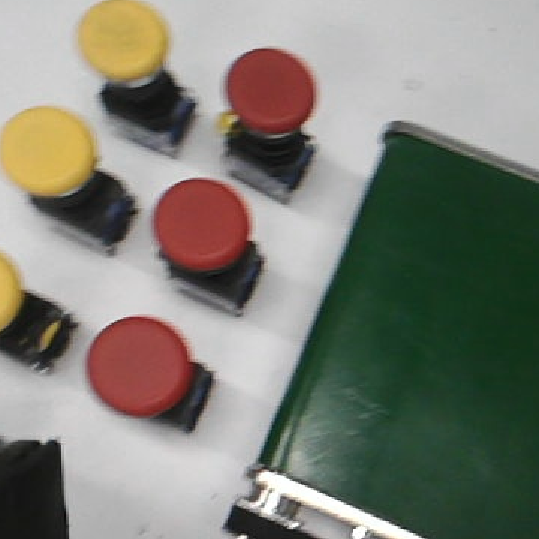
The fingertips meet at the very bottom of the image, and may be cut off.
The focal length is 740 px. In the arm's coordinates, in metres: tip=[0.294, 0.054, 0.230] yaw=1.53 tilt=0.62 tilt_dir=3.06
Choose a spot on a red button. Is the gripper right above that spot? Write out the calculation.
Red button: pixel (139, 364)
Going straight down, the gripper lands at: (290, 519)
Offset right in the picture ~ -0.056 m
Offset up in the picture ~ 0.053 m
Picture right, in the arm's axes = (cos(yaw), sin(yaw)) = (cos(1.53), sin(1.53)) = (0.041, 0.999)
Picture up, in the arm's axes = (-sin(yaw), cos(yaw)) = (-0.999, 0.041)
Move = offset right * picture right + offset up * picture up = -0.056 * (0.041, 0.999) + 0.053 * (-0.999, 0.041) = (-0.055, -0.054) m
Target = tip + move = (0.294, 0.054) + (-0.055, -0.054) = (0.239, 0.000) m
Length of the move = sqrt((-0.055)**2 + (-0.054)**2) = 0.077 m
Lined up (within 0.02 m)? 0.077 >= 0.02, so no
